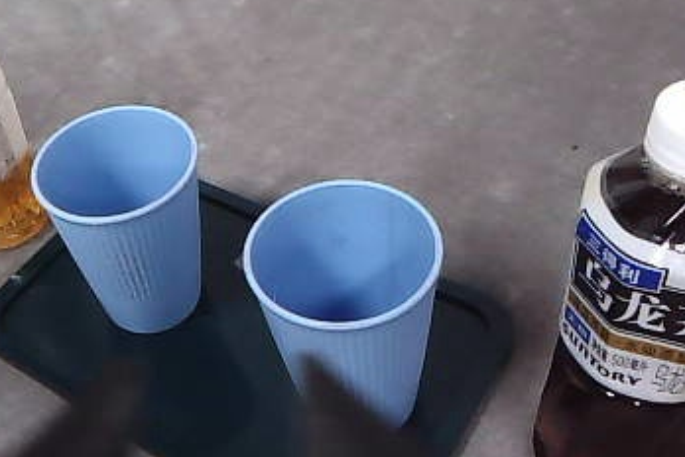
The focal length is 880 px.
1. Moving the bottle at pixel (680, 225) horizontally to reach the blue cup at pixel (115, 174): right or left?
left
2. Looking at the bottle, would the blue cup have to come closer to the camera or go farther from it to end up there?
closer
